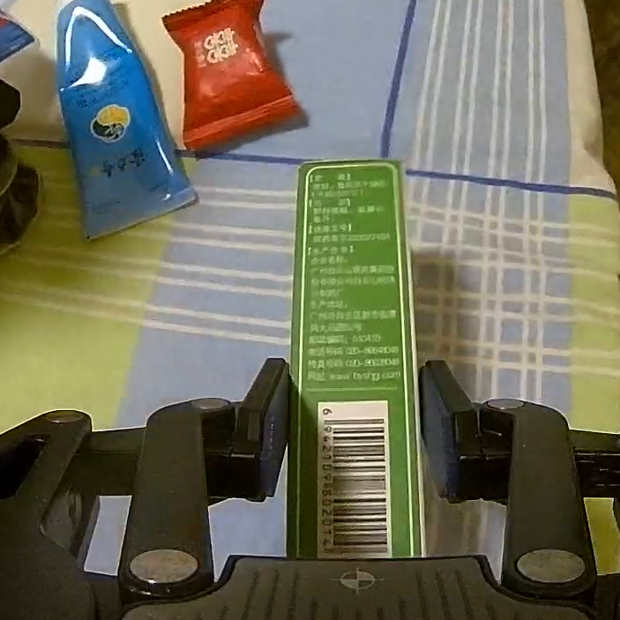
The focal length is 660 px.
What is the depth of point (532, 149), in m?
0.258
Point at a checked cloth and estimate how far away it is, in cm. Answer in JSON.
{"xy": [218, 314], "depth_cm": 22.8}
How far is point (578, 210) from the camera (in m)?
0.243
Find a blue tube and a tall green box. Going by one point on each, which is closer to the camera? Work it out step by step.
Blue tube: pixel (112, 111), depth ≈ 27.0 cm
Tall green box: pixel (354, 340), depth ≈ 13.6 cm
Comparison: 13.6 < 27.0
Answer: tall green box
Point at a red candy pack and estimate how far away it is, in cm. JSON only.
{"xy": [231, 71], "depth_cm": 26.0}
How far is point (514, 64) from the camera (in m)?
0.283
